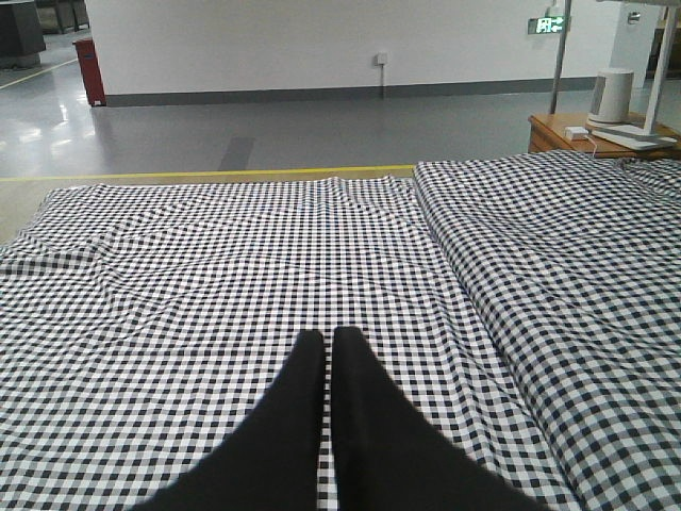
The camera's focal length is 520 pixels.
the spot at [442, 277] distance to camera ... 100.5 centimeters
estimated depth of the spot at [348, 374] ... 9.4 centimeters
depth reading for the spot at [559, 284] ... 83.5 centimeters
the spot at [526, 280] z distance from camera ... 85.0 centimeters
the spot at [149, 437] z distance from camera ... 68.1 centimeters
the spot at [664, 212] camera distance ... 102.0 centimeters
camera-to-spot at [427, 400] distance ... 72.1 centimeters
